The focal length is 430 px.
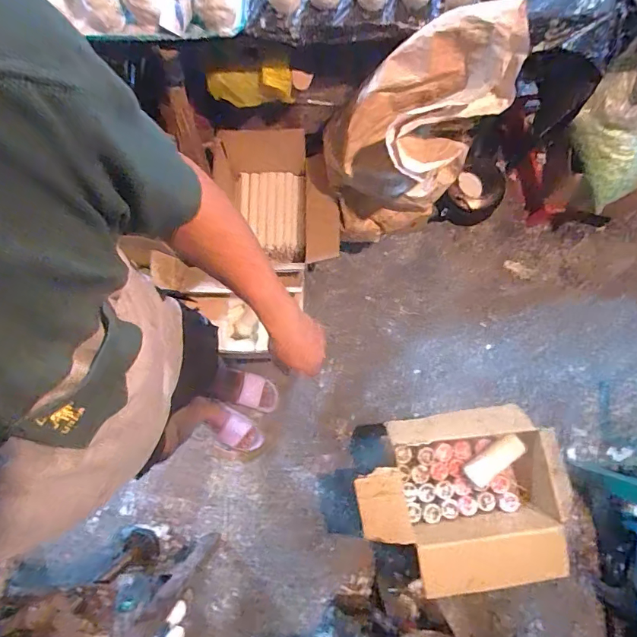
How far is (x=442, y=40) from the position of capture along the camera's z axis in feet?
2.706

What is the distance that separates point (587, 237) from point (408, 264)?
634 mm

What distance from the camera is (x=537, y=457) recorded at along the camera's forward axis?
111.5 centimetres

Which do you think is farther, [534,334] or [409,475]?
[534,334]

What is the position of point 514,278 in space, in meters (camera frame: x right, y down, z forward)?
(0.707, -0.144, 1.532)

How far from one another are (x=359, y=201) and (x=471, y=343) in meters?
0.667

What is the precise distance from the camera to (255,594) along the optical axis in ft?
4.464

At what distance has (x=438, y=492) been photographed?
1.172 meters

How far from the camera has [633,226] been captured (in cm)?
147.3

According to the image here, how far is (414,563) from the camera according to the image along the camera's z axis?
1314 mm

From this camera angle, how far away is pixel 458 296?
5.051ft

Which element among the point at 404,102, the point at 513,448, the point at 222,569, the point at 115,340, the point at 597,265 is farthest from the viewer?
the point at 597,265

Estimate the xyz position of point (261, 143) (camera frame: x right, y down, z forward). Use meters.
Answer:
(-0.187, -0.570, 1.386)

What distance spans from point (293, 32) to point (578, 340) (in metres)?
1.344

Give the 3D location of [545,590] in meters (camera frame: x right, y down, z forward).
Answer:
(0.761, 0.912, 1.428)

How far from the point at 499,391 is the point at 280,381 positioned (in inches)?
29.34

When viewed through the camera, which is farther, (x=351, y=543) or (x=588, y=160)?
(x=351, y=543)

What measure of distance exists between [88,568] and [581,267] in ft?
6.301

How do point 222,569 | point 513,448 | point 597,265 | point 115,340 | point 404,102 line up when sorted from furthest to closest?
point 597,265
point 222,569
point 513,448
point 404,102
point 115,340

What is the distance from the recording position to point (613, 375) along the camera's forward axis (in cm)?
146.4

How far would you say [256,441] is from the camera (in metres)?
1.430

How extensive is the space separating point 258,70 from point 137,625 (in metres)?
1.238

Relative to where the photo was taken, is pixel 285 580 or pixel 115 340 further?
pixel 285 580
